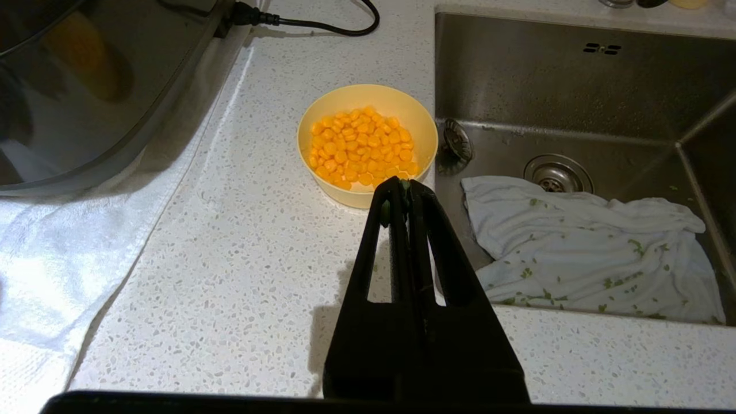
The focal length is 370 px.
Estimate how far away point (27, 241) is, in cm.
33.2
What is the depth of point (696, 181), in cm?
61.9
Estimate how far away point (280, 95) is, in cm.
42.5
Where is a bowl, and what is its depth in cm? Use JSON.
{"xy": [392, 102], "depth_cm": 33.8}
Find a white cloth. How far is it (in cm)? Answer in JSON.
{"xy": [594, 255], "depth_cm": 53.8}
